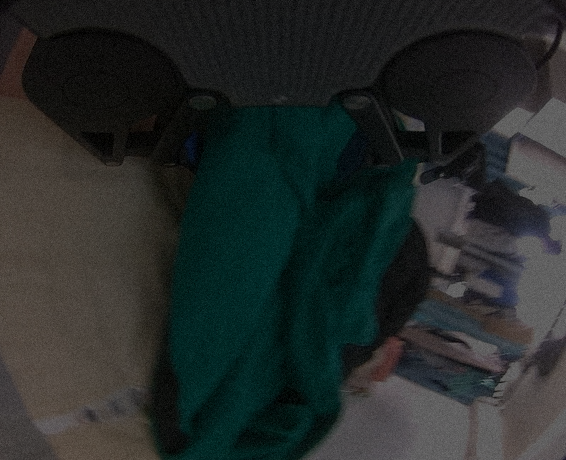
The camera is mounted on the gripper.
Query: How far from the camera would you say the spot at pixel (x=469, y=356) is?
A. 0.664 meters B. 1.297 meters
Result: B
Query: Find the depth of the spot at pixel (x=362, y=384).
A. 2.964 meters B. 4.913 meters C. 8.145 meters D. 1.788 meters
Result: D
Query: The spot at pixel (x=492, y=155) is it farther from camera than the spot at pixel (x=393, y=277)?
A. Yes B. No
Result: A
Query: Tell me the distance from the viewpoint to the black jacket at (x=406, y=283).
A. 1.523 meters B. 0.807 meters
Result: B
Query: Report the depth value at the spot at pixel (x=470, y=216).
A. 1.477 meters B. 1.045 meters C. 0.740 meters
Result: A
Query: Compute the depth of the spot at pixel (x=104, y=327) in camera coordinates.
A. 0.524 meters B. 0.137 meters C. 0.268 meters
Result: B
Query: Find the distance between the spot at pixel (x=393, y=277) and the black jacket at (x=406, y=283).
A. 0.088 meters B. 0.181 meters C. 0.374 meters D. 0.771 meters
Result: A
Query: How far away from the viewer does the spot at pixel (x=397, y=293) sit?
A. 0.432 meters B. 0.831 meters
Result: B
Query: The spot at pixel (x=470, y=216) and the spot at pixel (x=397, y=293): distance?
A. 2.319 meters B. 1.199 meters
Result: B
